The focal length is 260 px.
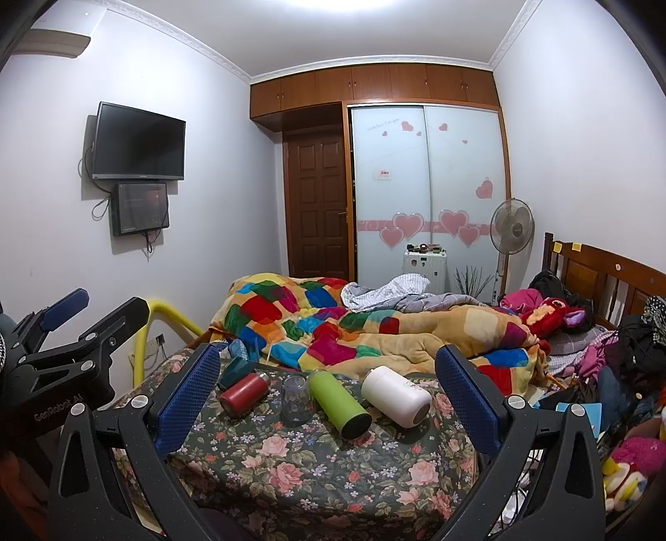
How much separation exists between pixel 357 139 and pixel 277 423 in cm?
238.9

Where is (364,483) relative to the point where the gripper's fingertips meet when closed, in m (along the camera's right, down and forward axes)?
(0.063, 0.308, 0.189)

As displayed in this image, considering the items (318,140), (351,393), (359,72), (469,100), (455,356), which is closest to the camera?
(455,356)

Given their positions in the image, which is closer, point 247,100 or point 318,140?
point 247,100

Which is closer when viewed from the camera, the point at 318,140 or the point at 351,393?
the point at 351,393

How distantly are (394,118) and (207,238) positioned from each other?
1994mm

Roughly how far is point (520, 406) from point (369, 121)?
2.574m

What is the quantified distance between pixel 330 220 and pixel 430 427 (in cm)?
280.8

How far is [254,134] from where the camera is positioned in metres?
2.500

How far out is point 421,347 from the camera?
810 mm

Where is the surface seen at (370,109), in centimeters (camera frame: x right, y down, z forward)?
(43.5, -159.5, 207.8)

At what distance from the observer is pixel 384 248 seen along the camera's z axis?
2.378m

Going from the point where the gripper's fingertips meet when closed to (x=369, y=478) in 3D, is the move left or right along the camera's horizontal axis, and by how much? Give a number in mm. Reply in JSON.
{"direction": "right", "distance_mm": 73}

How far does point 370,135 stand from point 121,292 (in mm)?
2366

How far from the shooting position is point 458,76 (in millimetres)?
1689

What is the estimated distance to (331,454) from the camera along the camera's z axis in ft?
1.276

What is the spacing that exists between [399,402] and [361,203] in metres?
2.136

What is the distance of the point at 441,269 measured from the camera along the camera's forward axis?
1.932 m

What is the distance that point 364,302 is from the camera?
126.6 centimetres

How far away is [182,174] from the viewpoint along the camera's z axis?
1.480 meters

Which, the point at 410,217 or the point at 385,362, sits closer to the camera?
the point at 385,362

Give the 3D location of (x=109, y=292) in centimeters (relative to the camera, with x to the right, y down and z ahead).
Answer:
(-118.7, 9.4, 104.9)

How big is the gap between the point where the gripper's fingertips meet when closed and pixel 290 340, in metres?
0.922

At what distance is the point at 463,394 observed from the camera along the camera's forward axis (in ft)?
0.281

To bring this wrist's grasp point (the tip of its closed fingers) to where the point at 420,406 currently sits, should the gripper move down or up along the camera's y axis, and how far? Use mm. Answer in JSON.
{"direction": "down", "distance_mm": 202}

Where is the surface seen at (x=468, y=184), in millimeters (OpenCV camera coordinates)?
(1314, -837, 1997)

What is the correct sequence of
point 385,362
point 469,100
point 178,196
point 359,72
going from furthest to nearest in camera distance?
point 359,72, point 469,100, point 178,196, point 385,362
